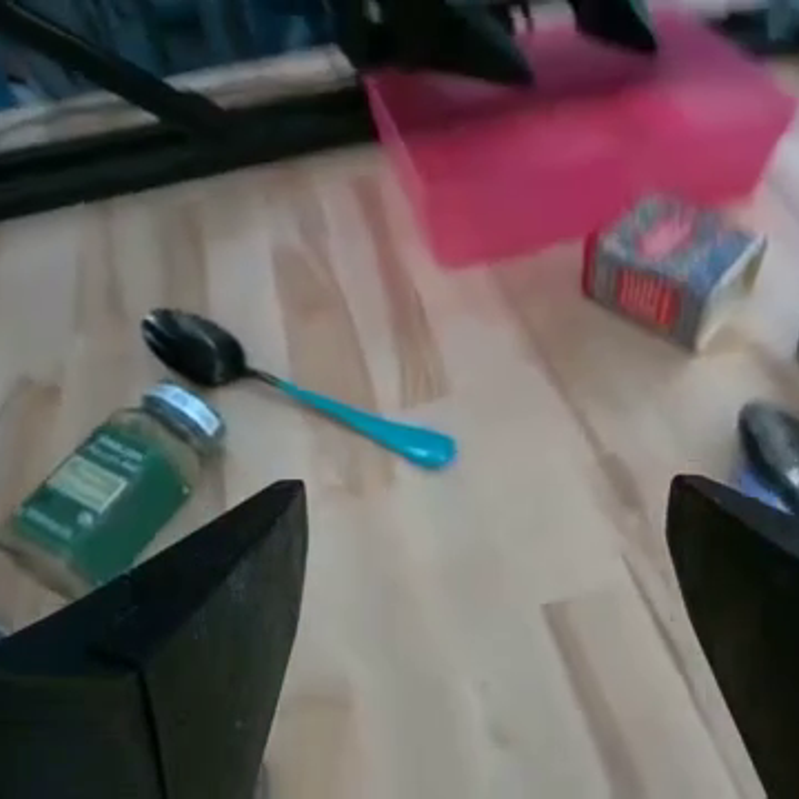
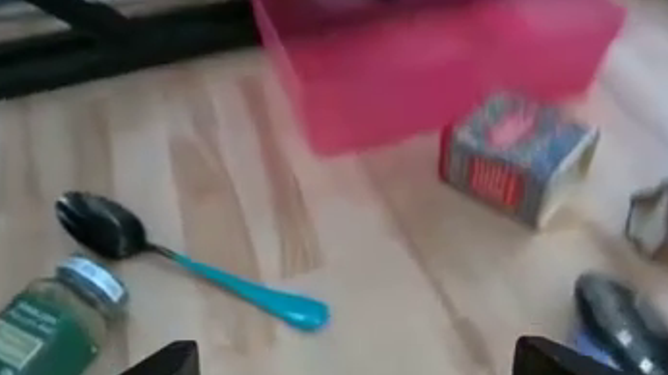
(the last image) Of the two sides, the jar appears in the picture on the left.
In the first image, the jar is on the left.
